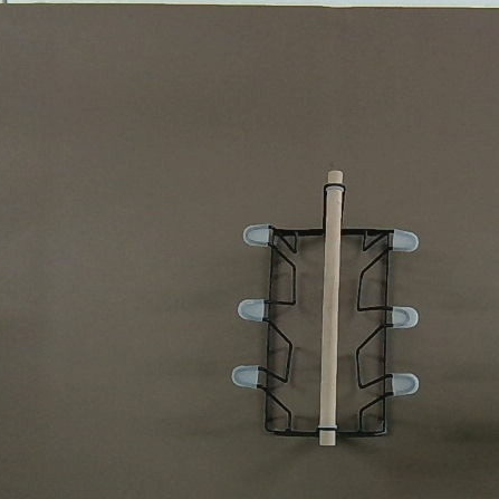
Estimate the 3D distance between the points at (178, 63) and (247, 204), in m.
0.186
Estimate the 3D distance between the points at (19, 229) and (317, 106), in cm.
37.0
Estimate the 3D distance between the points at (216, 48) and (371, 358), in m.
0.405
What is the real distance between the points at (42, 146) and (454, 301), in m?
0.505
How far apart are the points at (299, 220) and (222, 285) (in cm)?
11.5
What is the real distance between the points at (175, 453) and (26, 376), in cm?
18.7
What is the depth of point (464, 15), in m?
0.896
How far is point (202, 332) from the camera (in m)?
0.855
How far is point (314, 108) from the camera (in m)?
0.888
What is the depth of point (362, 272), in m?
0.862
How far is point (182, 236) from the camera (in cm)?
87.3
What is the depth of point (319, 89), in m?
0.887
